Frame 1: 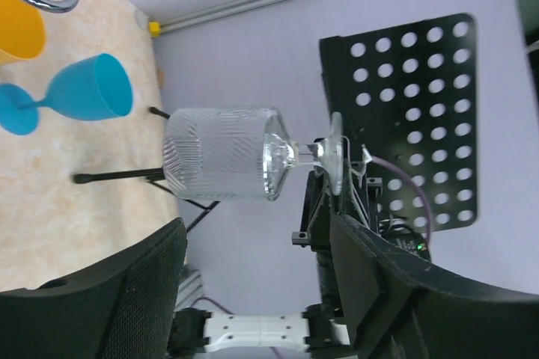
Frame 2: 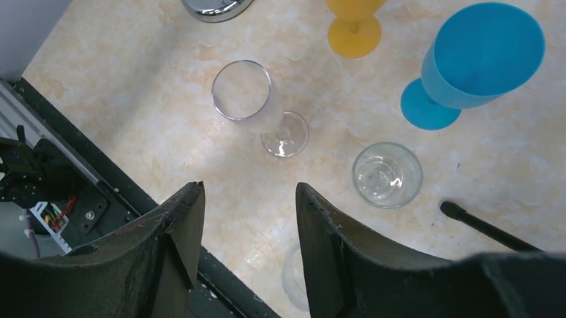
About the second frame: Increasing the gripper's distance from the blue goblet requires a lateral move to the left.
